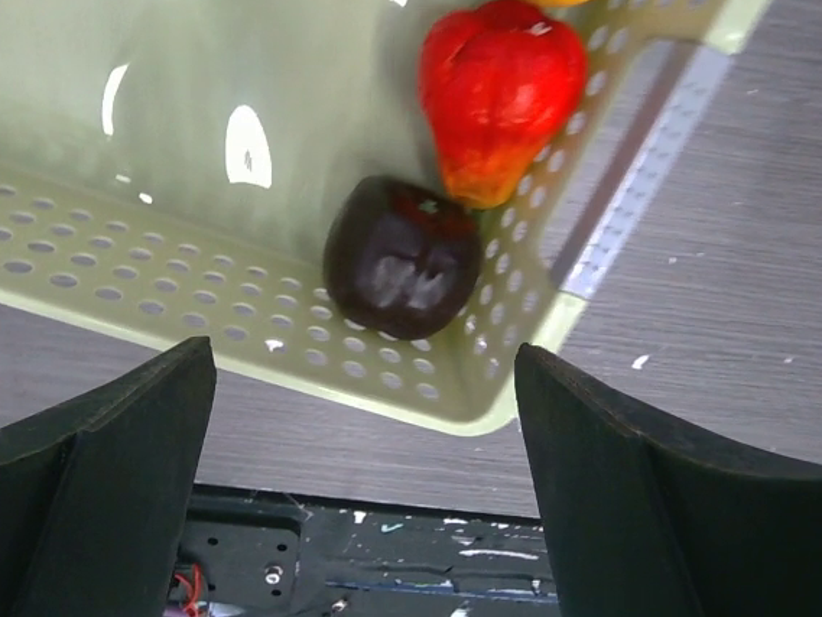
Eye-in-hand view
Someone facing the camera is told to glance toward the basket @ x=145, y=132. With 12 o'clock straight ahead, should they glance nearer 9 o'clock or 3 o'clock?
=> 3 o'clock.
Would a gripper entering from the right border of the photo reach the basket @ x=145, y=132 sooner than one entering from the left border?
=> No.
